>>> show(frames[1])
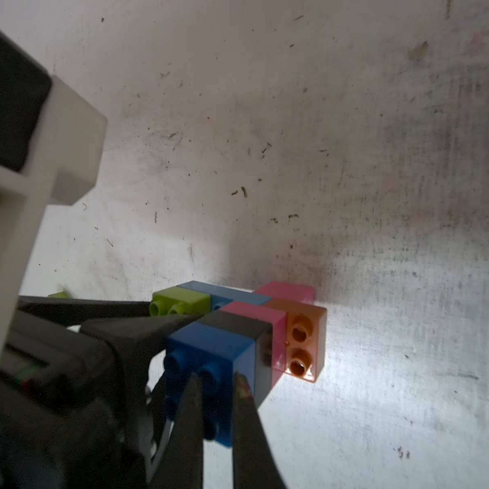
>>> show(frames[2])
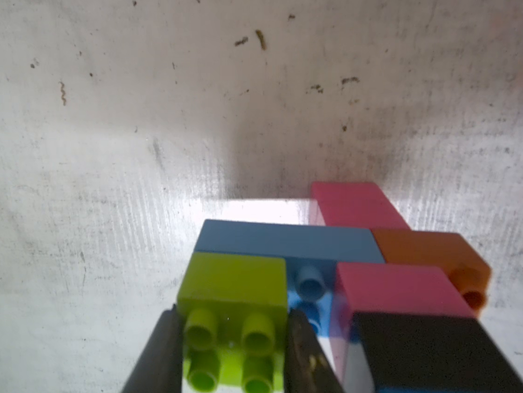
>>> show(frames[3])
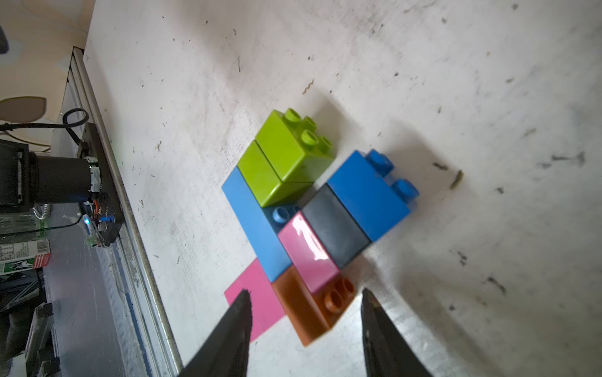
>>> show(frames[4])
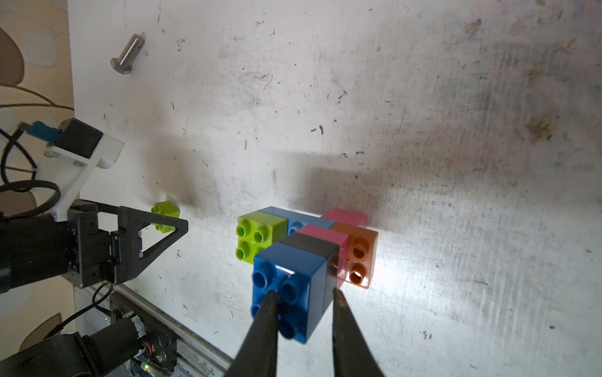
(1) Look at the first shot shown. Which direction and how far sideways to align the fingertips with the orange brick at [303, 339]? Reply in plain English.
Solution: 4.2 cm to the right or so.
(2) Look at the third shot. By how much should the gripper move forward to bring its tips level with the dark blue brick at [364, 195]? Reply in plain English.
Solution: 1.3 cm from the fingertips.
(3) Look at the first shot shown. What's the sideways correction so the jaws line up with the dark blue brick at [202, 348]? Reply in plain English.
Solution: Something like 0.6 cm to the left.
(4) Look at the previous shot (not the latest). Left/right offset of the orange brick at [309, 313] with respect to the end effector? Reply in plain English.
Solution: My estimate is 0.1 cm to the right.
